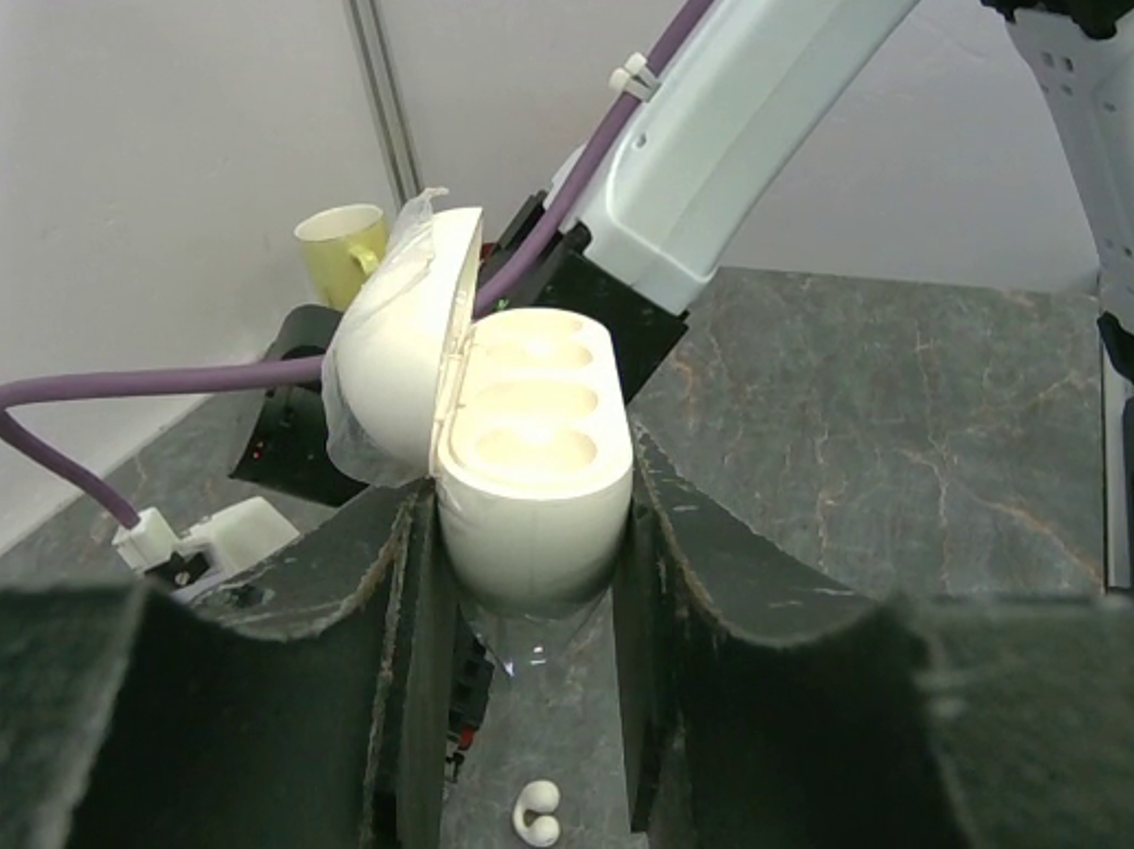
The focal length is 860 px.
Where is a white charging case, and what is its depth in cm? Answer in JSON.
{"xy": [504, 405], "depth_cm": 11.1}
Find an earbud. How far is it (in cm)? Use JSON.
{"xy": [539, 799], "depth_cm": 39.6}
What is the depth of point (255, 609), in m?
0.070
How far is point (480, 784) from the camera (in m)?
0.419
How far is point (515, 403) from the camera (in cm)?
11.1
